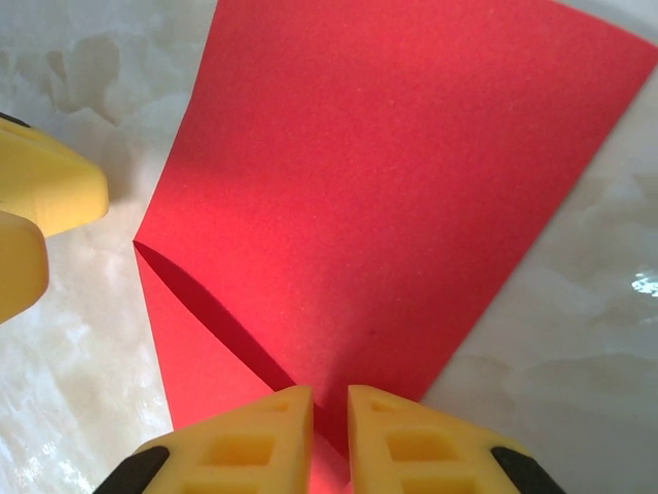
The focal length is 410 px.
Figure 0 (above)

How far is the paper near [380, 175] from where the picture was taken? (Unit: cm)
About 9.3 centimeters.
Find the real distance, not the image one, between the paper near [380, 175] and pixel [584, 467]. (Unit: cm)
About 7.3 centimeters, straight-line.
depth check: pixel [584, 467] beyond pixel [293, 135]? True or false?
False.
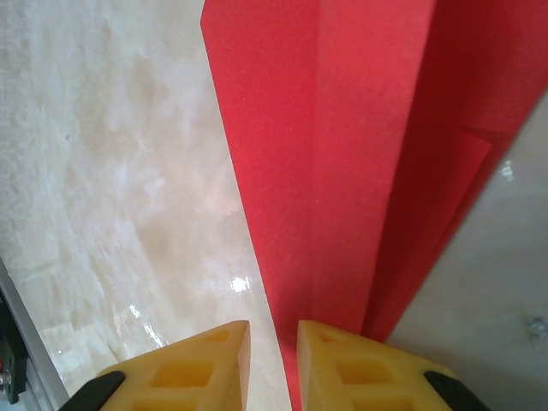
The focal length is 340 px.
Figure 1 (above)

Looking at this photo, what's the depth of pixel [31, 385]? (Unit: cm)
Pixel [31, 385] sits about 29.9 centimeters away.
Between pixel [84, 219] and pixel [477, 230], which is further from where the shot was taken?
I think pixel [84, 219].
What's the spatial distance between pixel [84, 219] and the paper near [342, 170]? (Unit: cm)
They're about 16.4 centimeters apart.
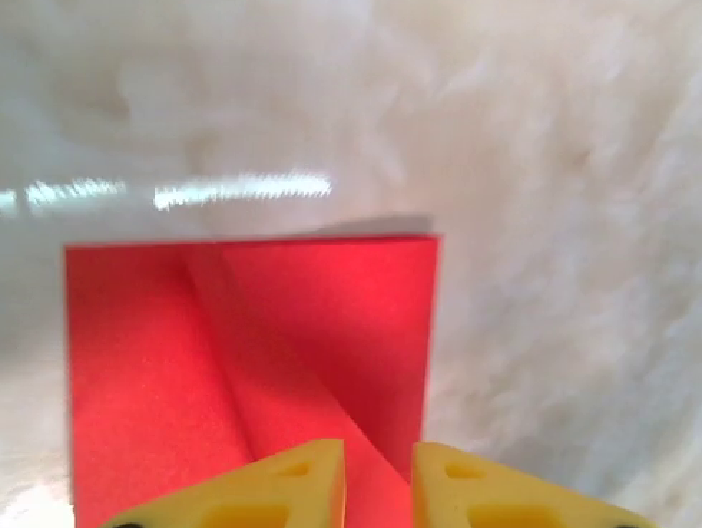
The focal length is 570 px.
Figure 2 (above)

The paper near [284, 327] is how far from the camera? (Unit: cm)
Maybe 13.8 centimeters.
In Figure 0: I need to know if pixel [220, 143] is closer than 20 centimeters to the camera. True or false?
True.
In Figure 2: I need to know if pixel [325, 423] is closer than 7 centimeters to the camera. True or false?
False.
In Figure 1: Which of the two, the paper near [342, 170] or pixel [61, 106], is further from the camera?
Pixel [61, 106] is more distant.
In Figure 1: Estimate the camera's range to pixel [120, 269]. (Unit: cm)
It's about 16.4 centimeters away.
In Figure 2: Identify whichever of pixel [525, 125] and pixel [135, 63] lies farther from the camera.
Pixel [525, 125], it's more distant.
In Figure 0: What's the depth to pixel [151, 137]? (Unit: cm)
Depth: 12.4 centimeters.
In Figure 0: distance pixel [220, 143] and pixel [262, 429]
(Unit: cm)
My estimate is 7.7 centimeters.
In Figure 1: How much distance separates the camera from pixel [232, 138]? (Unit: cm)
Approximately 10.3 centimeters.
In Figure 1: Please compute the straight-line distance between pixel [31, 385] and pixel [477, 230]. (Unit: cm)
Around 38.1 centimeters, point to point.
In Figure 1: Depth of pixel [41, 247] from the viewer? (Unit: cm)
Approximately 24.6 centimeters.
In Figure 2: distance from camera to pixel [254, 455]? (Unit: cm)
Depth: 14.0 centimeters.
